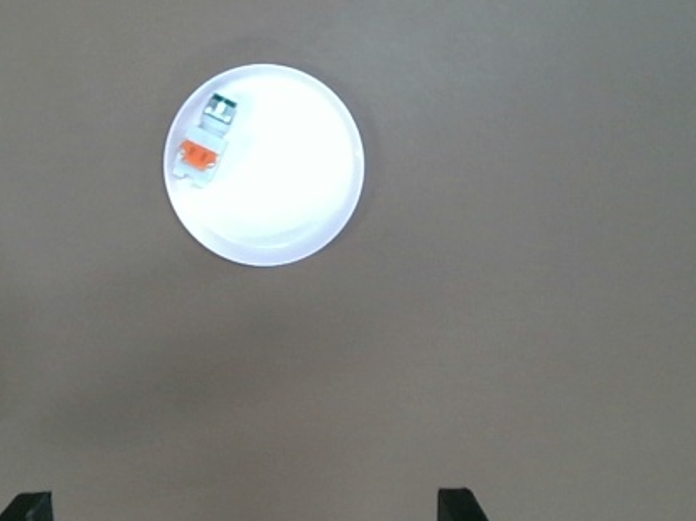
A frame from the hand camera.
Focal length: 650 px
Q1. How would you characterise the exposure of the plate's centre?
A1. The centre of the plate is overexposed and appears as a bright, washed-out white.

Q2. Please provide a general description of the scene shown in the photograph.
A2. A round white plate rests on a plain brownish-grey surface, holding a small grey component with an orange section and a green section. The dark tips of a gripper are visible at the bottom edge, and the rest of the surface is empty.

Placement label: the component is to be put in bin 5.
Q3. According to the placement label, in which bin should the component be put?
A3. Bin 5.

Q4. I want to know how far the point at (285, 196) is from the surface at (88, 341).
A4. 9.6 inches

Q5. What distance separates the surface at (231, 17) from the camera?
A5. 23.1 inches

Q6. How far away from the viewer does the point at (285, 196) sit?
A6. 24.2 inches

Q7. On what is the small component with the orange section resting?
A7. On the white plate.

